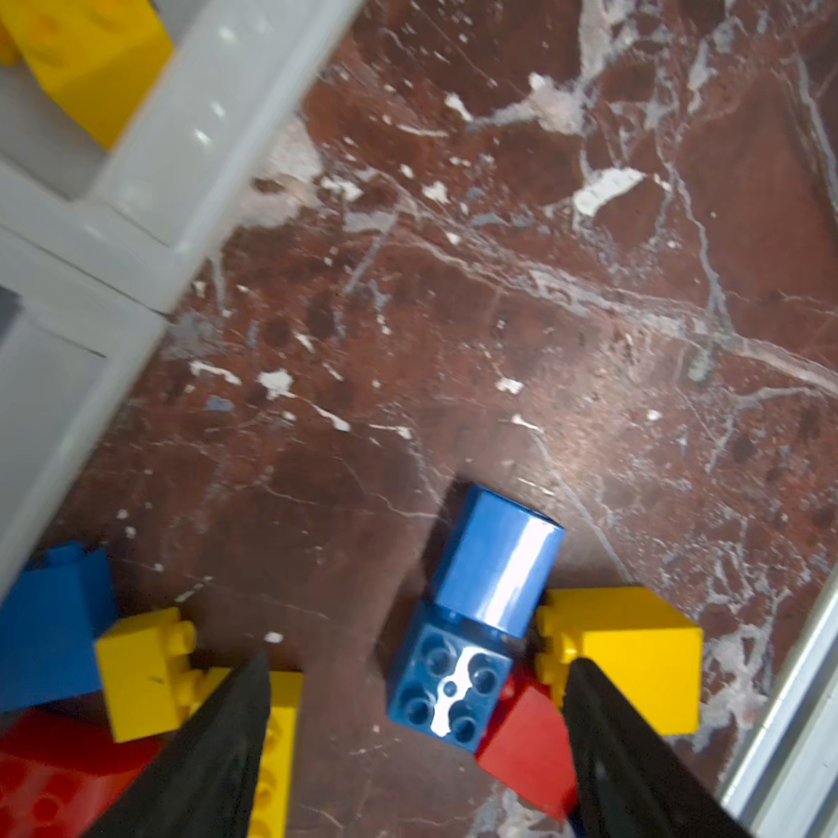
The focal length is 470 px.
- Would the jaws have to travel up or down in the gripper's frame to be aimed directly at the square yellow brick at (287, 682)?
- Down
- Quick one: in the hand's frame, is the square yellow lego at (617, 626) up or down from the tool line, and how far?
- 3.3 centimetres down
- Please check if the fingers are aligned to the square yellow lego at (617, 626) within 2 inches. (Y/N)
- N
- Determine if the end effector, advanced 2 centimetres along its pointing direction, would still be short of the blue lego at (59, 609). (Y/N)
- Y
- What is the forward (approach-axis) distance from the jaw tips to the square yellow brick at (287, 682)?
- Around 4.5 centimetres
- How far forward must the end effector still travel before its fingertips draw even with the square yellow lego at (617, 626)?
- Around 4.2 centimetres
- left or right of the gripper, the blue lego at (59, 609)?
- Left
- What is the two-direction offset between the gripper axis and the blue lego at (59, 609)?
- 10.7 centimetres to the left; 2.5 centimetres down
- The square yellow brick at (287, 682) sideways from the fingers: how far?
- 4.3 centimetres to the left
